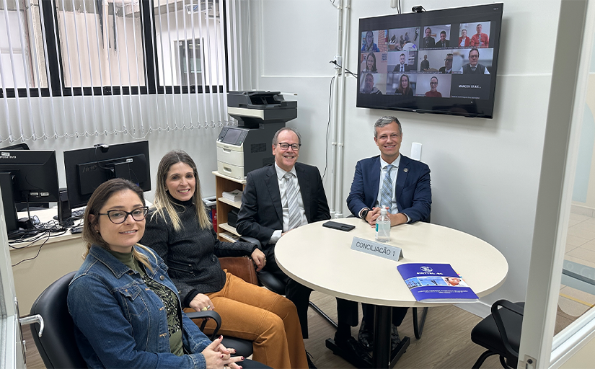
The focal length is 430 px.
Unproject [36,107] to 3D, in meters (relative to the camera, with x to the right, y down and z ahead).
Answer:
(-2.19, -0.64, 3.63)

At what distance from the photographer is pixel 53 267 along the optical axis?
102 inches

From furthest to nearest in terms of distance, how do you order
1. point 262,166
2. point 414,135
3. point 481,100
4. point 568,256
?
point 262,166 > point 414,135 > point 481,100 > point 568,256

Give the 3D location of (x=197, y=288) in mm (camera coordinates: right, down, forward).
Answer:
(-480, 499, 2074)

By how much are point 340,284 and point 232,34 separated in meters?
3.54

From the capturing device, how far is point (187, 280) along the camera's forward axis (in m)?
2.08

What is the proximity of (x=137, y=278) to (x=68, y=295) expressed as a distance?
223 mm

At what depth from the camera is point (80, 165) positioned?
8.41 ft

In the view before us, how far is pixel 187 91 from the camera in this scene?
4406mm

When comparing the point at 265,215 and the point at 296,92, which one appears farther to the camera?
the point at 296,92

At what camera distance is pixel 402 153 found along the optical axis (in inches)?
132

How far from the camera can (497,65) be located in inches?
105

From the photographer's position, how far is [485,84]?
8.96 feet

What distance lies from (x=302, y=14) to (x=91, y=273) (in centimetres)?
342

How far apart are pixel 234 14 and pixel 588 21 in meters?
4.15

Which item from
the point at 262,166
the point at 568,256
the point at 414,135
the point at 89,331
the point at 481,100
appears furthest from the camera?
the point at 262,166

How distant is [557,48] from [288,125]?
3.60 metres

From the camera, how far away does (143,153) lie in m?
2.92

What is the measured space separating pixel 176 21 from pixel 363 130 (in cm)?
215

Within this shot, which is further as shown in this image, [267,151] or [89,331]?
[267,151]

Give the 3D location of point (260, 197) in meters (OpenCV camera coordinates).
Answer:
(-0.24, 0.09, 2.78)

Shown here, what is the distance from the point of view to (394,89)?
10.8ft

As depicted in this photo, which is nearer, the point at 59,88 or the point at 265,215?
the point at 265,215
